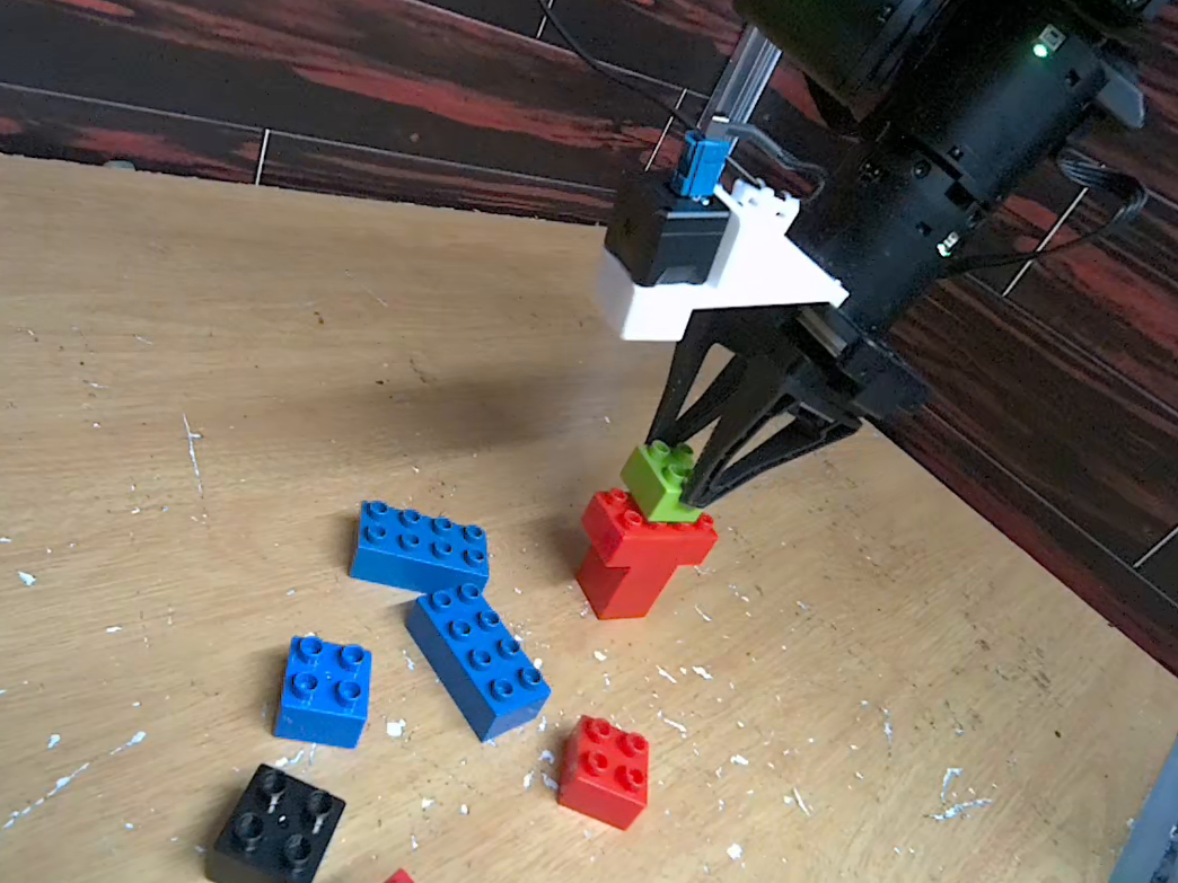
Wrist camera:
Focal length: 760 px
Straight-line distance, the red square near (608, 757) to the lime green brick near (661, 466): 12.5 cm.
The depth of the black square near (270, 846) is 23.2 cm.
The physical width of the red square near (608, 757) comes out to 3.4 cm.
